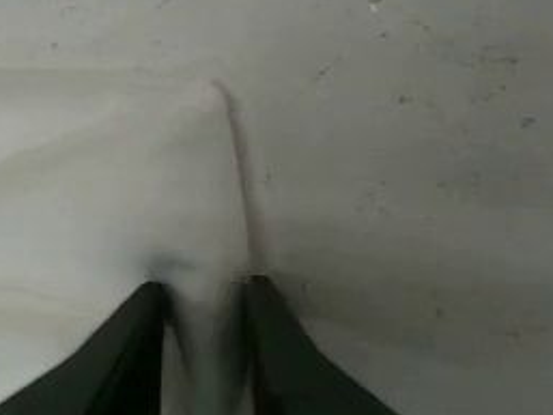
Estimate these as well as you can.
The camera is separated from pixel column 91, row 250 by 6.3in.
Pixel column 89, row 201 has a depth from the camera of 6.3in.
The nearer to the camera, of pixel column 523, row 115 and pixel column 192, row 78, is pixel column 523, row 115.
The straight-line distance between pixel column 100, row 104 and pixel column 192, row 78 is 0.9in.
